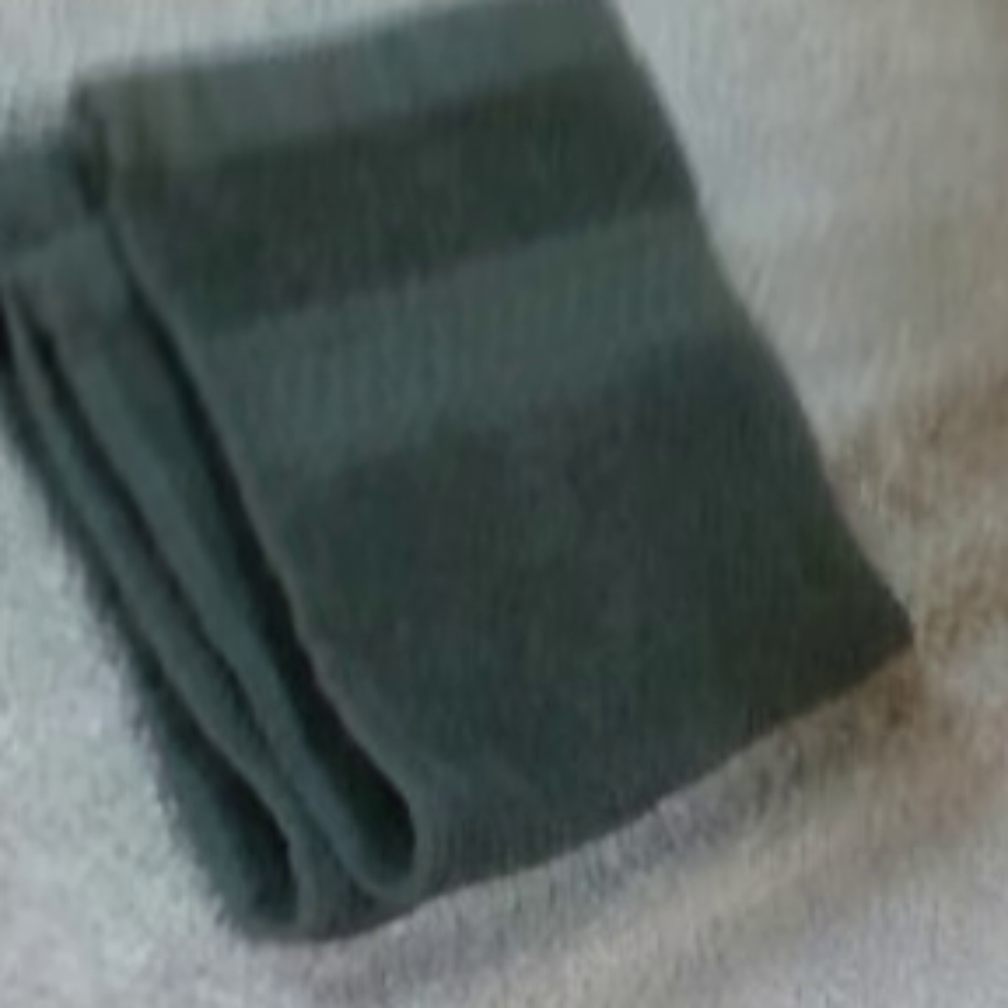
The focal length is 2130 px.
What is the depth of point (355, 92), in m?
0.397
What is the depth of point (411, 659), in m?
0.359
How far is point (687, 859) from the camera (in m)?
0.403
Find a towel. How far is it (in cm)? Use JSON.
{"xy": [421, 442], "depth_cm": 38.2}
